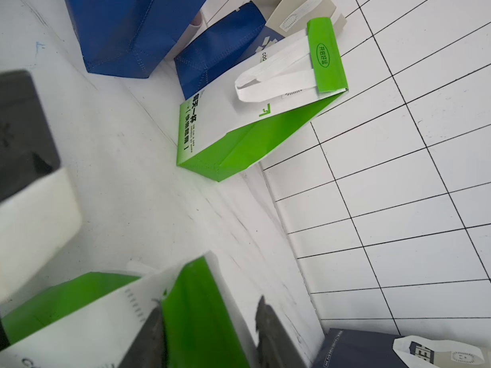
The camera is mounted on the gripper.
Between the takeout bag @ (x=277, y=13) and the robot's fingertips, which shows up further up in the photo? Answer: The takeout bag @ (x=277, y=13).
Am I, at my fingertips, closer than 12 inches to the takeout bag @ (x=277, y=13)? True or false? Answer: False.
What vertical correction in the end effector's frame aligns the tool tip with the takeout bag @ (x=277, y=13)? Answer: Up by 4.1 inches.
